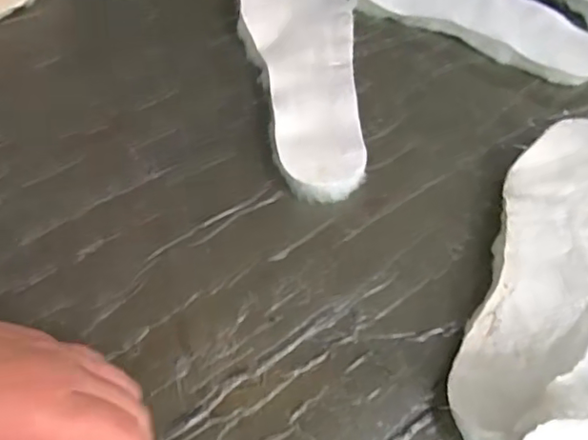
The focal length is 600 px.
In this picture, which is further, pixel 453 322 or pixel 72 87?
pixel 72 87

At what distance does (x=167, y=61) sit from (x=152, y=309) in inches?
9.24

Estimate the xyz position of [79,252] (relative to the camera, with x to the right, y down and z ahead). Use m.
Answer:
(-0.141, 0.022, 0.394)

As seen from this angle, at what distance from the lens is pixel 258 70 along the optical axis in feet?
1.613

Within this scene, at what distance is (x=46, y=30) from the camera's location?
0.531 meters

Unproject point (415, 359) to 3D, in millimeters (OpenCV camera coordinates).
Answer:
(73, 84, 365)

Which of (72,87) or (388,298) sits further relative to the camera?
(72,87)

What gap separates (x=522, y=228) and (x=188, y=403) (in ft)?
0.793

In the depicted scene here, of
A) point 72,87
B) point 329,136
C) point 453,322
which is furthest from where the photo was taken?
point 72,87

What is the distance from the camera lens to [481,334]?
362 millimetres

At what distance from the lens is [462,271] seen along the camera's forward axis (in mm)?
402

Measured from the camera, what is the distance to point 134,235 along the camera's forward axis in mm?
405

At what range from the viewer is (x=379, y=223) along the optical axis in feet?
1.381

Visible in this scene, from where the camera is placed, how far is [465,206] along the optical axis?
0.433 metres

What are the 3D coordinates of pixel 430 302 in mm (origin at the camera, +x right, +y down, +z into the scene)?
(87, 53, 387)

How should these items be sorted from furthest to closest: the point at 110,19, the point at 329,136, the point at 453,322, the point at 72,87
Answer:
the point at 110,19, the point at 72,87, the point at 329,136, the point at 453,322

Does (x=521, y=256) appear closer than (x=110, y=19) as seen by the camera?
Yes

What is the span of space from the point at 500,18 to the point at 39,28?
412 millimetres

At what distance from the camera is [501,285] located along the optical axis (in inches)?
14.68

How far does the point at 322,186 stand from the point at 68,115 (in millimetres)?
212

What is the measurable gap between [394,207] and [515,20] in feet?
0.759

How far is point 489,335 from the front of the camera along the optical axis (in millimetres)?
360

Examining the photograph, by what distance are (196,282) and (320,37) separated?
0.241 m
